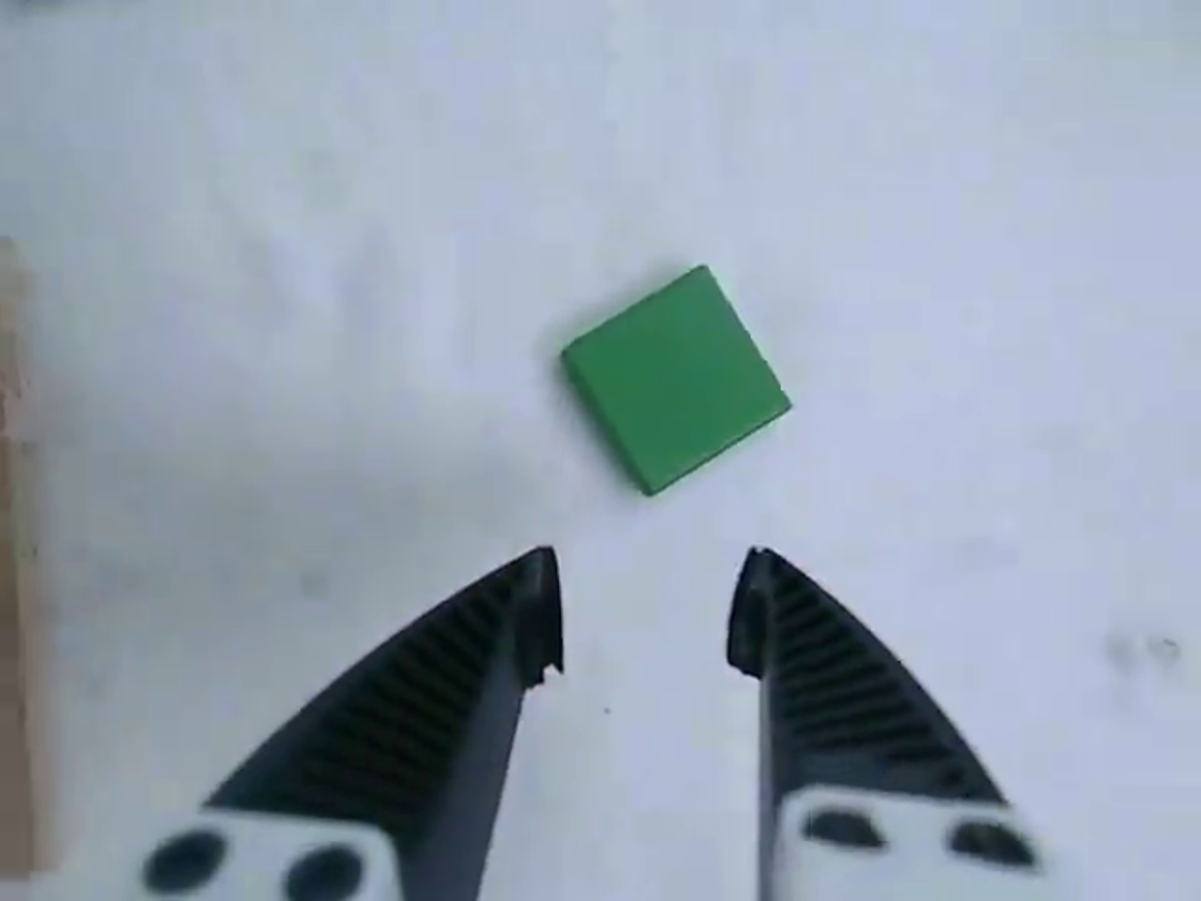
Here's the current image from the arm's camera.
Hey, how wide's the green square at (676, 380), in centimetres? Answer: 3.6
